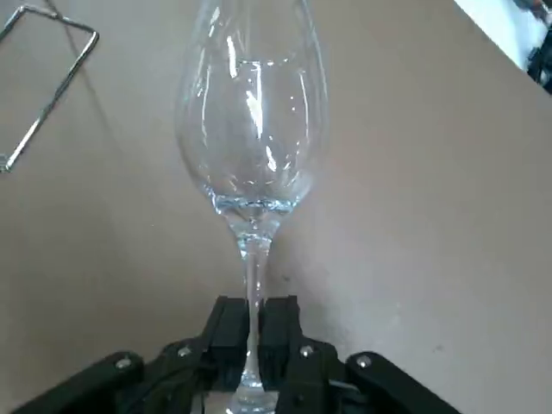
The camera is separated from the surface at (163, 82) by 14.8 inches.
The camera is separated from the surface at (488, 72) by 13.6 inches.
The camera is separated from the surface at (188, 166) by 13.3 inches.
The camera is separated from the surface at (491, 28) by 14.1 inches.
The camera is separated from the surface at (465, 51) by 14.0 inches.
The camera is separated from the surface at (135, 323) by 12.2 inches.
